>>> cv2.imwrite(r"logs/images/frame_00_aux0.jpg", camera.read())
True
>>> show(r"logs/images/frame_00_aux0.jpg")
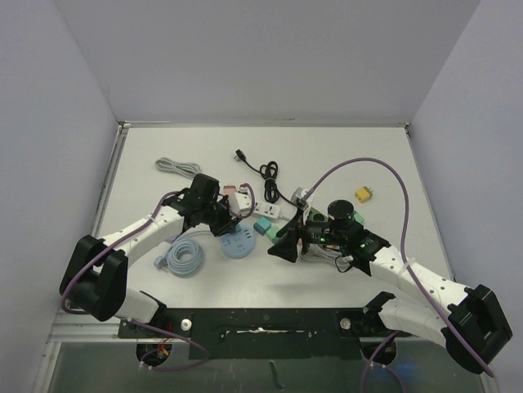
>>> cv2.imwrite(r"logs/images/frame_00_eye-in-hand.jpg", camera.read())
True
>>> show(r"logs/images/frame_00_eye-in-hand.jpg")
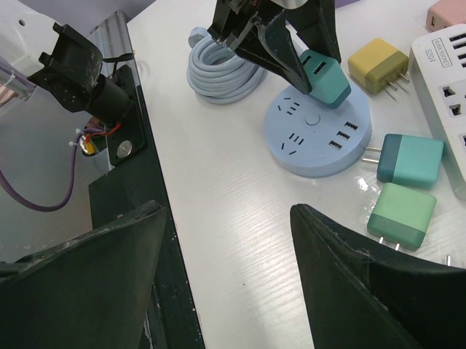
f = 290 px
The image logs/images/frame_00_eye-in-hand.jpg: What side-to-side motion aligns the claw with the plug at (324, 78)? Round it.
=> 8 cm right or so.
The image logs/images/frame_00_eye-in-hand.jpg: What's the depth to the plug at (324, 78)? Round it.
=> About 24 cm from the camera.
